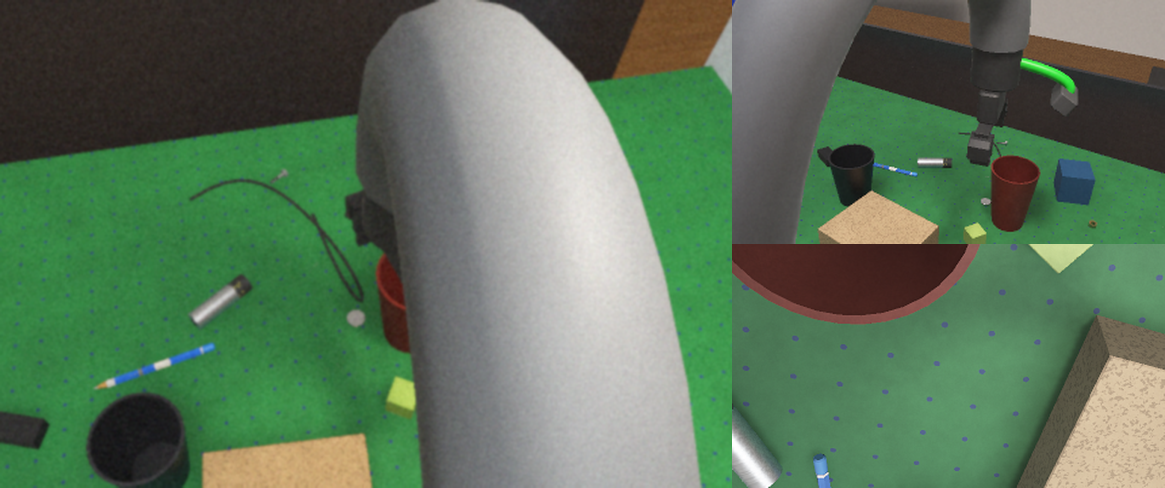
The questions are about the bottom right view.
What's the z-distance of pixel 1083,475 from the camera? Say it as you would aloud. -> Twenty-nine centimetres.
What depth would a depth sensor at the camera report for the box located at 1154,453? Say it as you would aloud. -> Twenty-eight centimetres.
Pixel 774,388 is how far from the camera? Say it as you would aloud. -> Thirty-two centimetres.
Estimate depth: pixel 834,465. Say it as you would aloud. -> Thirty-five centimetres.
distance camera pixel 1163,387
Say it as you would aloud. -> Twenty-six centimetres.
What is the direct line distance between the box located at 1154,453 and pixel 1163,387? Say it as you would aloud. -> Four centimetres.
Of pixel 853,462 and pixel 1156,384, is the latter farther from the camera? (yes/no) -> No.
